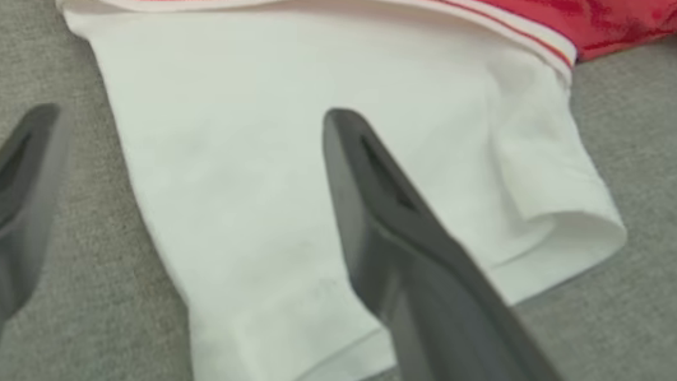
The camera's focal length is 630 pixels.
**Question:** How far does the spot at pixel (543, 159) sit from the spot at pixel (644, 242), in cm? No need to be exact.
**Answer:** about 4 centimetres

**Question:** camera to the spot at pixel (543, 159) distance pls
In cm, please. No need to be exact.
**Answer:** about 18 centimetres

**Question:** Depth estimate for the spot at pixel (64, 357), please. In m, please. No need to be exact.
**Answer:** about 0.12 metres

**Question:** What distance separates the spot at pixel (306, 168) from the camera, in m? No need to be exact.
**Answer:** about 0.16 metres

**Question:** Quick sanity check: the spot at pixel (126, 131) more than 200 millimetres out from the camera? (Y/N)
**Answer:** N

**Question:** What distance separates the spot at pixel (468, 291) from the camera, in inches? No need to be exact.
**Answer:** about 3 inches

